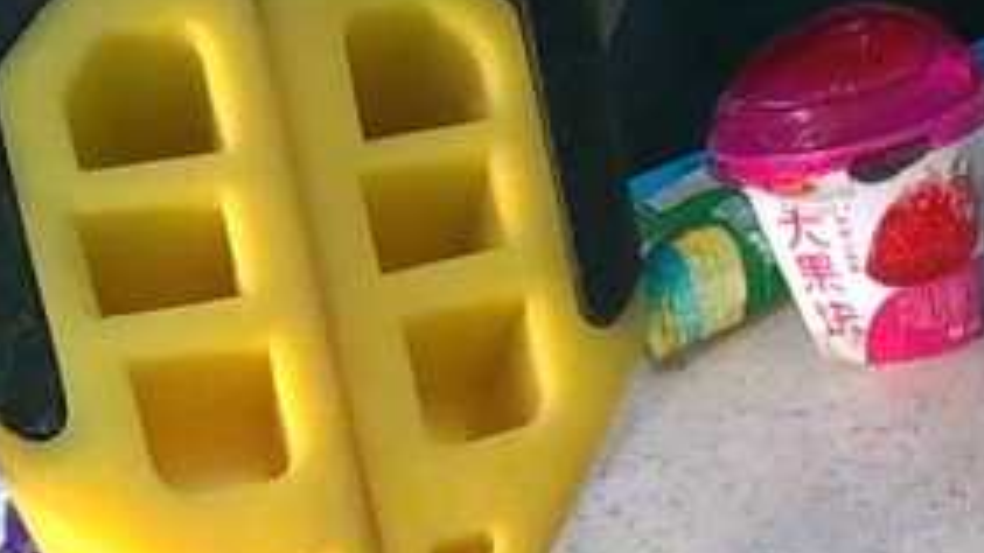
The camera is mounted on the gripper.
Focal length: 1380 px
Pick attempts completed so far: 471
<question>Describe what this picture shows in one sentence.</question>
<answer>Yellow gripper fingers with square-like openings fill the left side, next to a white cup with a pink lid and a strawberry picture, and a green package, on a pale speckled surface.</answer>
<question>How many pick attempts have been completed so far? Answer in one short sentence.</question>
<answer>So far, 471 pick attempts have been completed.</answer>
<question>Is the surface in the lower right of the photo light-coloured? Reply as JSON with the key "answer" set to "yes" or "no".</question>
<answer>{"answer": "yes"}</answer>
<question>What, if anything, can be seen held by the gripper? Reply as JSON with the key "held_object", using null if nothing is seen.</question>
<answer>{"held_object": null}</answer>
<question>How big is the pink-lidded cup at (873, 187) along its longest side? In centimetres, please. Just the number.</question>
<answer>12.7</answer>
